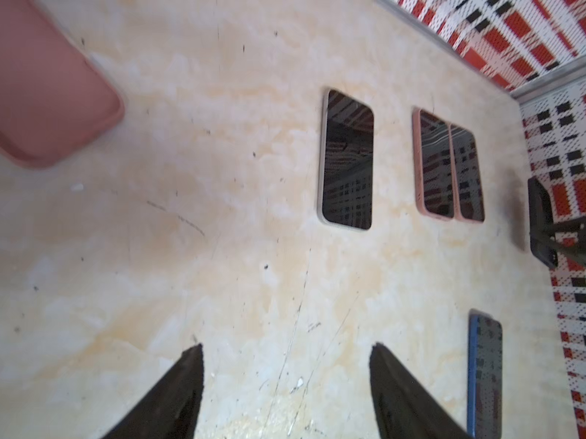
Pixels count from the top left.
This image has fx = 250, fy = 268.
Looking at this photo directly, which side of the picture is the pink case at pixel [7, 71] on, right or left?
Left
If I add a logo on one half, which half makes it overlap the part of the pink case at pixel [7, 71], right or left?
Left
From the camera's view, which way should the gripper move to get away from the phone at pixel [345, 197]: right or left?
Left
